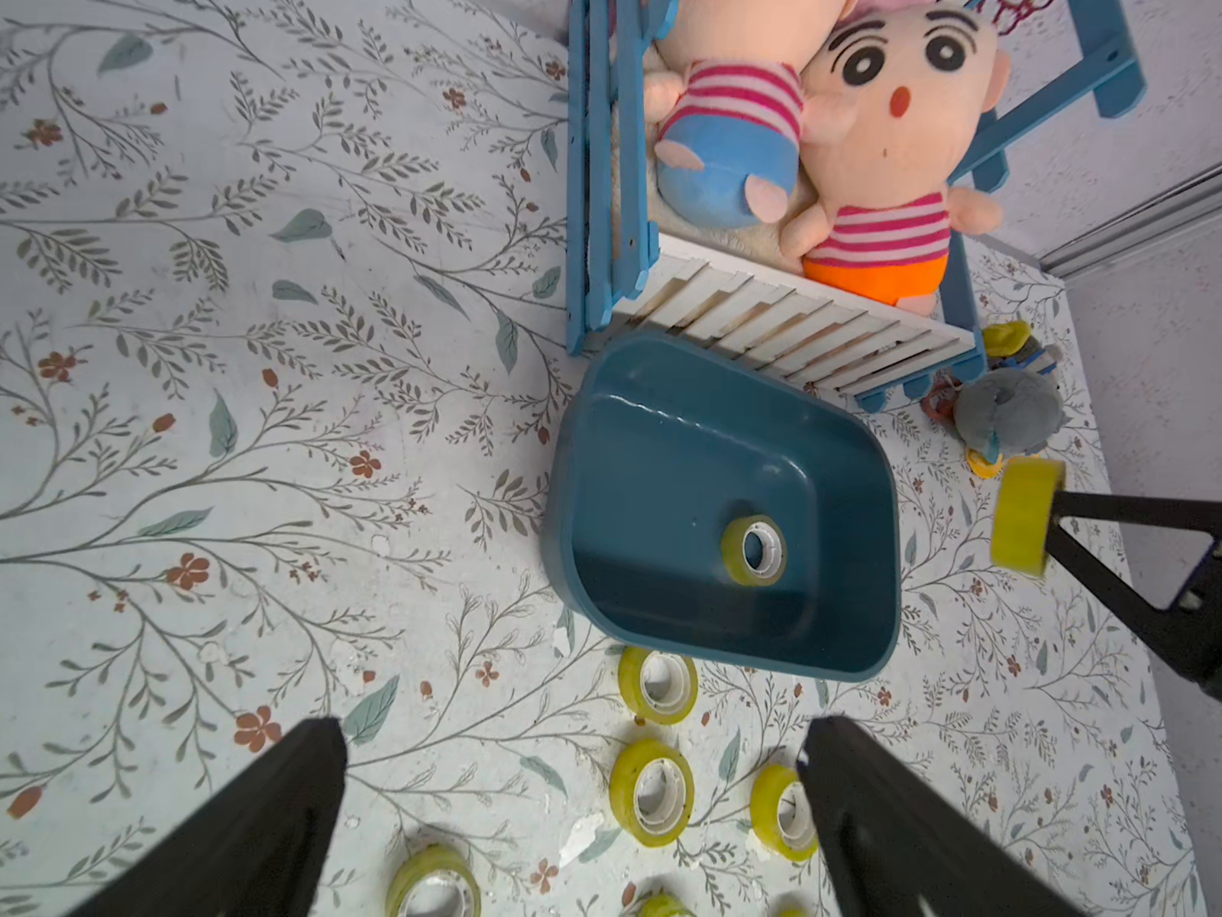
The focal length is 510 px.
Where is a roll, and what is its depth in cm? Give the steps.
Position in the image: (651, 785)
Edges: (609, 793), (693, 793)
Size in pixels = 693 − 609 = 84 px
Real size ≈ 5.2 cm
Distance = focal length × real size ÷ size in pixels = 510 × 5.2 ÷ 84 = 31.6 cm
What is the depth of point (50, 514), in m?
0.23
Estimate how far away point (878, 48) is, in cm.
31.5
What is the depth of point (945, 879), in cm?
6.2
